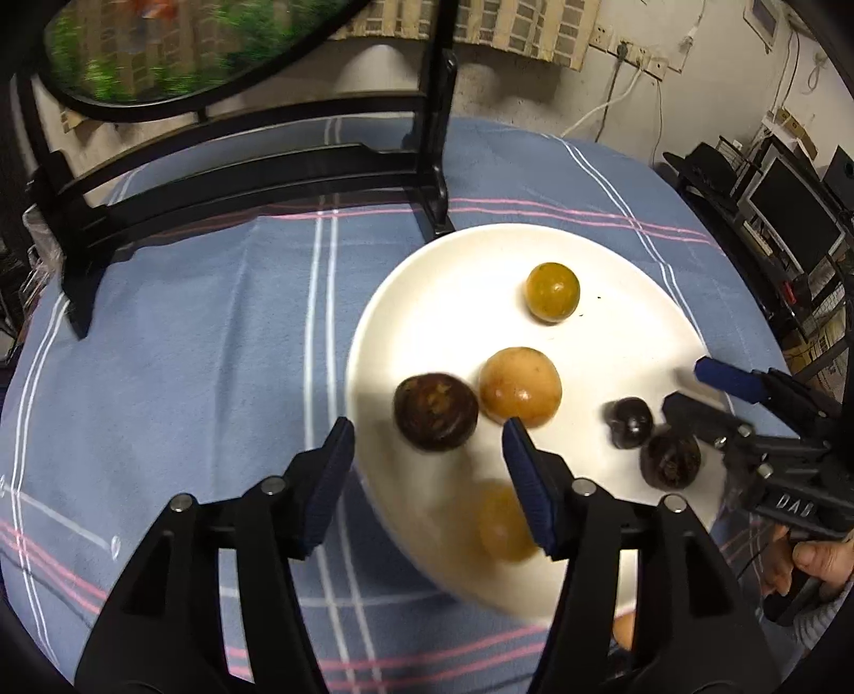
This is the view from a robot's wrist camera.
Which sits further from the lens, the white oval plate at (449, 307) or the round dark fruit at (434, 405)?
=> the white oval plate
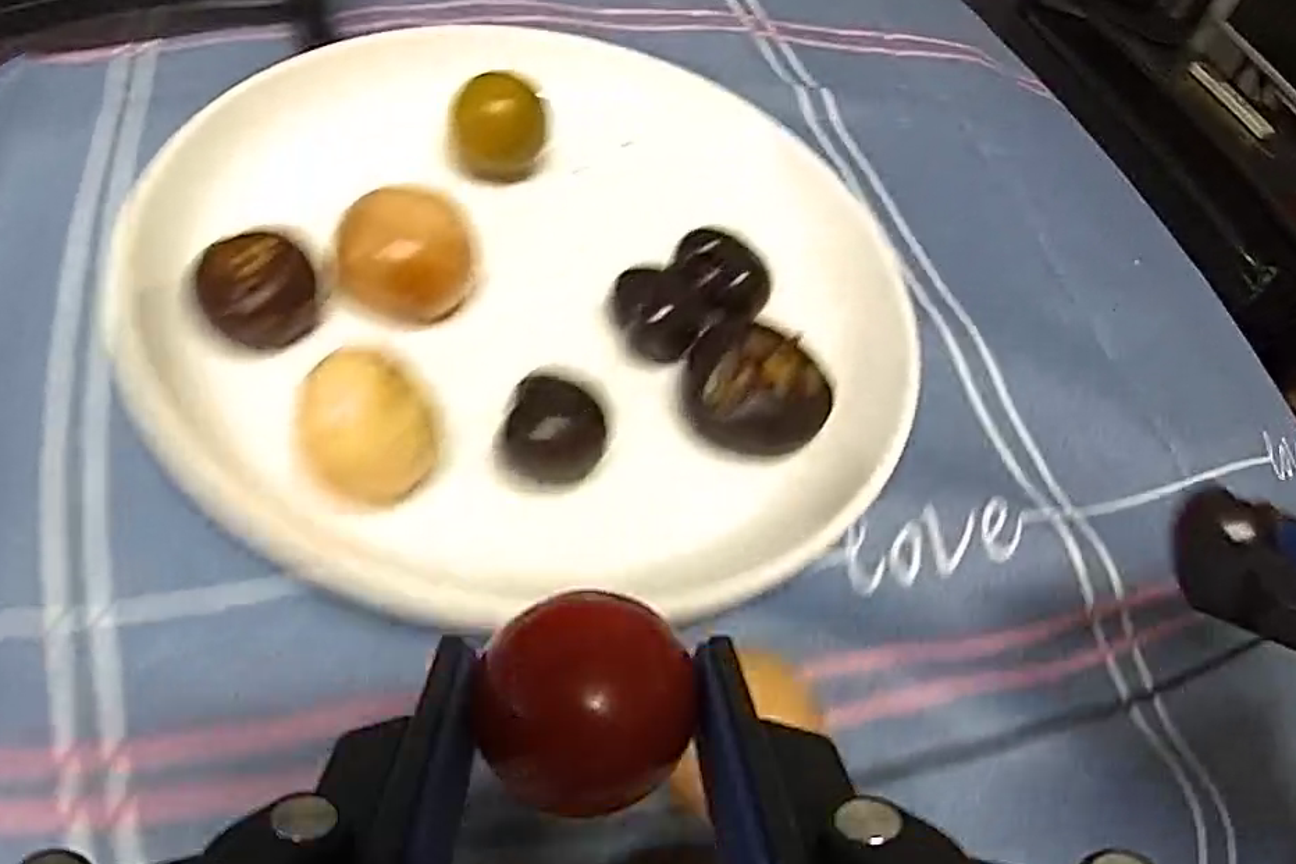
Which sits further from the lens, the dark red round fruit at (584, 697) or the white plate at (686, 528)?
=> the white plate
